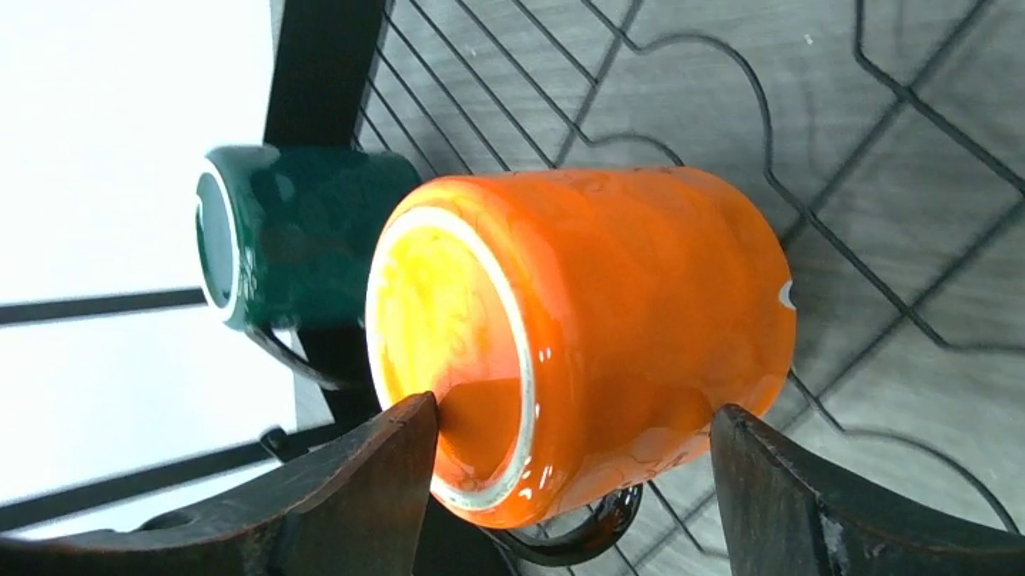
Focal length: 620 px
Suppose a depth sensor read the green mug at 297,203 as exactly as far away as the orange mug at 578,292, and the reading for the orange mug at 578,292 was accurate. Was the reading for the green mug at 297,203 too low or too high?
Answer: too low
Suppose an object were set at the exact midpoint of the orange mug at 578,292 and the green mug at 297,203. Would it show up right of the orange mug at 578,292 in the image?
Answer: no
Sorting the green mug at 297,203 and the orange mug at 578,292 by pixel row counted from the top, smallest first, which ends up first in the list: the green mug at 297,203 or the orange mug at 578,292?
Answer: the green mug
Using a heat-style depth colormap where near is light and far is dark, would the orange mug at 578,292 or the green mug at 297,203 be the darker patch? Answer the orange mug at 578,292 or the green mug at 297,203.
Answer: the green mug
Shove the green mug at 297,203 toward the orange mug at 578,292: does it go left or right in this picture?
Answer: right
